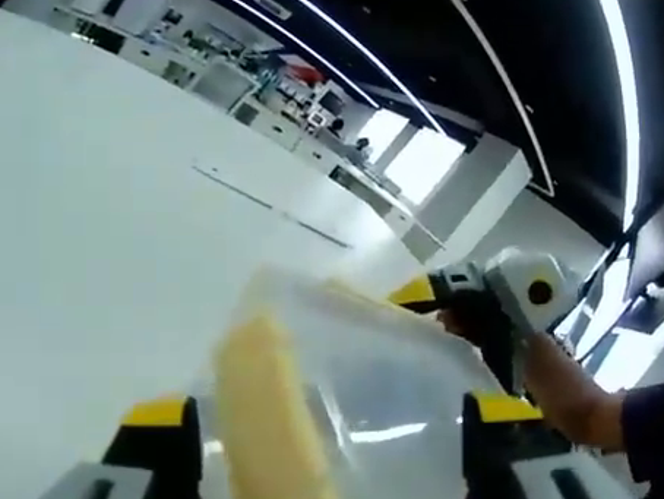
Q1. From where this photo was taken, how far away is point (556, 186)?
A. 2.2 m B. 3.9 m
A1. B.

Q2. How distant is point (478, 188) from point (342, 202)?
A. 1.5 m B. 6.6 m C. 2.4 m D. 4.0 m
A2. D.

Q3. I want to know how far point (436, 174) is from point (373, 104).
A. 1.8 m B. 3.0 m C. 4.7 m
A3. A.

Q4. Please tell me the depth of point (478, 188) as seen from the camera.
A. 4.2 m B. 0.9 m C. 1.9 m
A4. A.

Q5. Given 0.06 m, is point (106, 417) nearer the camera than that?
A. No B. Yes
A5. A.

Q6. Point (436, 174) vs point (342, 202): is the first one farther from the camera?
A. Yes B. No
A6. A.

Q7. what depth is point (585, 220) at
A. 2.2 m B. 3.8 m
A7. B.

